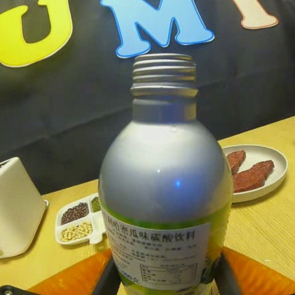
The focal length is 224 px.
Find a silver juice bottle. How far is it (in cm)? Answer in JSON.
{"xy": [165, 181], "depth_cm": 7.9}
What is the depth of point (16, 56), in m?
0.491
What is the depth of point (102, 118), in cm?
63.1
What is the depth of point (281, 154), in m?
0.392
